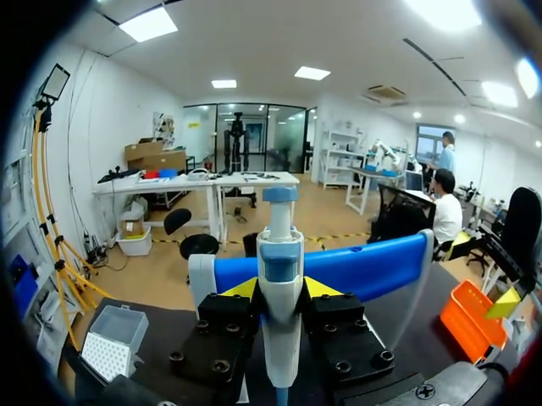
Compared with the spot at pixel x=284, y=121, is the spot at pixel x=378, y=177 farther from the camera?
no

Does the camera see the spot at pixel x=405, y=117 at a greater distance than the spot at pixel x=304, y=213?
yes

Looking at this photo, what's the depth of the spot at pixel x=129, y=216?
approx. 1.81 m

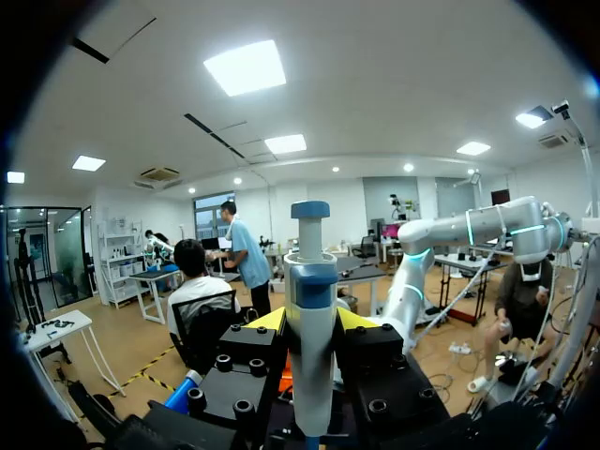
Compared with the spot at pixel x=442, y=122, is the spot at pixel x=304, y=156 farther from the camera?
yes

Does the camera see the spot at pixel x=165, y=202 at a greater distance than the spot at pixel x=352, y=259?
yes

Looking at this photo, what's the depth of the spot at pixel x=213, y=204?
approx. 5.47 m

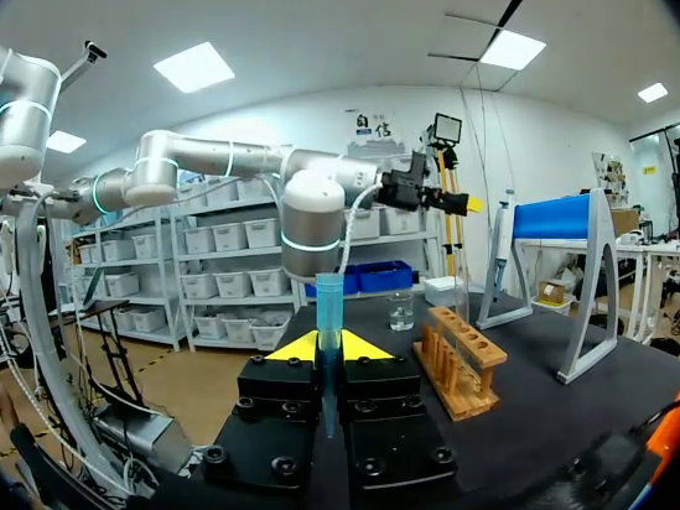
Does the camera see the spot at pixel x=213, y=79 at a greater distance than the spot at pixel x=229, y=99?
no

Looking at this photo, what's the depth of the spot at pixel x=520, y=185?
approx. 2.49 m

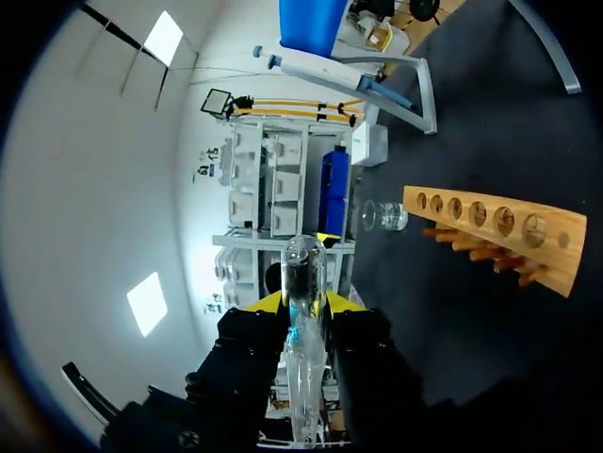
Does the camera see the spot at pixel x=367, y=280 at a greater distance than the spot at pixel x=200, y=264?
no

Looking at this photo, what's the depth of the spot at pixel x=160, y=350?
approx. 1.65 m

